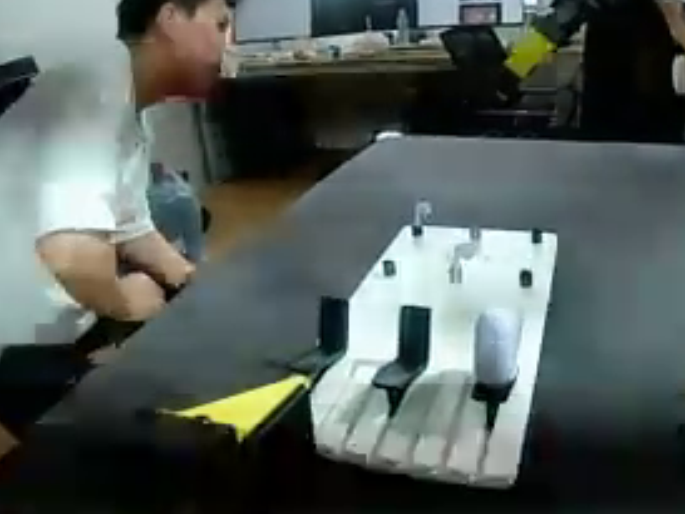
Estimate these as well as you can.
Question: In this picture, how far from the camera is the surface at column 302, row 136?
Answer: Relative to the camera, the surface at column 302, row 136 sits at a depth of 135.0 inches.

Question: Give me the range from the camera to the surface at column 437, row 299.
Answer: The distance from the camera to the surface at column 437, row 299 is 16.4 inches.

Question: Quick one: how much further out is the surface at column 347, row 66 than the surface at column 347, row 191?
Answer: Relative to the camera, the surface at column 347, row 66 is deeper than the surface at column 347, row 191 by 62.8 inches.

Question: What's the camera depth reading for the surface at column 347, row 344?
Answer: The estimated depth of the surface at column 347, row 344 from the camera is 14.9 inches.

